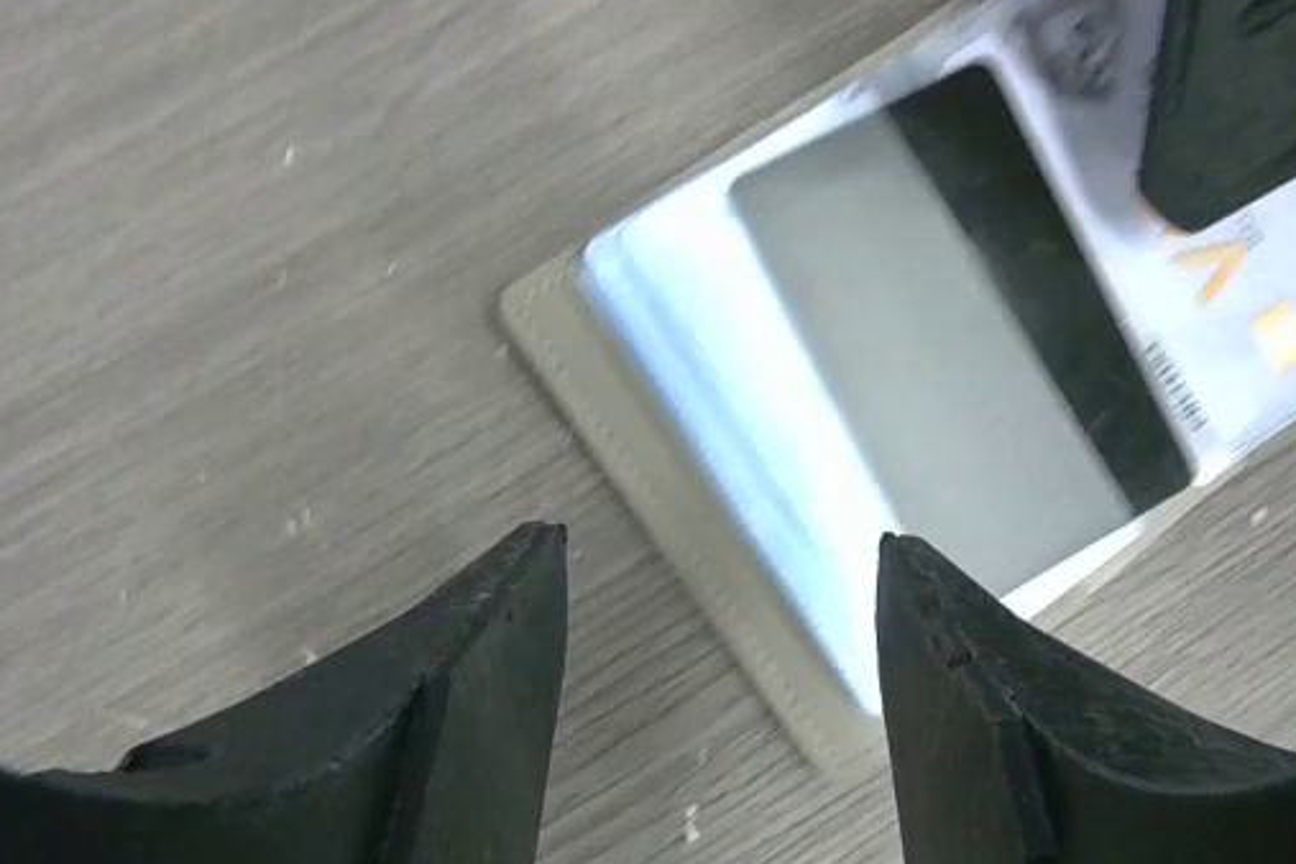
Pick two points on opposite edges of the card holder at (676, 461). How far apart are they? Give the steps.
Real size ~ 9.6 cm
Opposite edges: (830, 91), (1146, 538)
Size in the image = sqrt((1146 - 830)**2 + (538 - 91)**2) = 547 px
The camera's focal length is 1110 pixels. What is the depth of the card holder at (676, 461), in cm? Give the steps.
Depth = focal length * real size / size in the image = 1110 * 9.6 / 547 = 19.5 cm
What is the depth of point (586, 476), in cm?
19.4
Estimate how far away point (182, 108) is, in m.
0.19
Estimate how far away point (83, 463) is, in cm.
18.2
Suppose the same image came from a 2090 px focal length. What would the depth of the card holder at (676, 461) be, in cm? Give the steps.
Depth = focal length * real size / size in the image = 2090 * 9.6 / 547 = 36.7 cm
